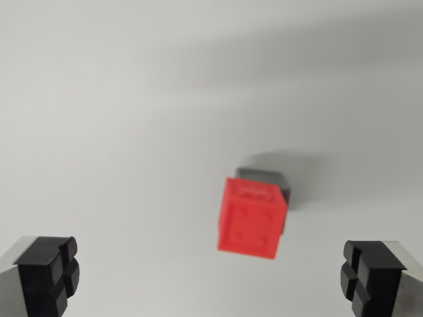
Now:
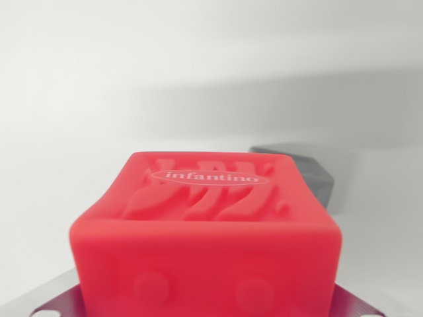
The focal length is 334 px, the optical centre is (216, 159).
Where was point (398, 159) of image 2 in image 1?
[340, 168]
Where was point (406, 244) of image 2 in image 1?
[354, 227]
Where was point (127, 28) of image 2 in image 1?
[146, 97]
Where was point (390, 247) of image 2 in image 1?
[342, 230]
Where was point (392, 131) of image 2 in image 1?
[332, 150]
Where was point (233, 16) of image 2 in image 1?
[216, 84]
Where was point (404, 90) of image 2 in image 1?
[337, 122]
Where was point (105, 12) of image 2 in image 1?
[130, 89]
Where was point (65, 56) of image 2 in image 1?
[105, 119]
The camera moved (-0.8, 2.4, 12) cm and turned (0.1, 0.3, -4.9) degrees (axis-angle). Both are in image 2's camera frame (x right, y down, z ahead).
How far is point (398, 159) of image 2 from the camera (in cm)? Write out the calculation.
In image 1: (340, 168)
Lens distortion: small
Corrected for the turn = (340, 168) rotated by (-0.1, -0.3, 4.9) degrees = (337, 179)
Shift in x = 337 − 398 = -61 px
Pixels from centre = 337 − 216 = 121 px
Depth = (focal length × move right − pixels from centre × move ahead) ÷ shift = (334 × (-0.8) − 121 × 12) ÷ (-61) = (-267.2 − 1452) ÷ (-61) = -1719.2 ÷ (-61) = 28.2 cm
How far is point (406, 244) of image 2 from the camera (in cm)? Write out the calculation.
In image 1: (354, 227)
Lens distortion: small
Corrected for the turn = (354, 227) rotated by (-0.1, -0.3, 4.9) degrees = (346, 239)
Shift in x = 346 − 406 = -60 px
Pixels from centre = 346 − 216 = 130 px
Depth = (focal length × move right − pixels from centre × move ahead) ÷ shift = (334 × (-0.8) − 130 × 12) ÷ (-60) = (-267.2 − 1560) ÷ (-60) = -1827.2 ÷ (-60) = 30.5 cm
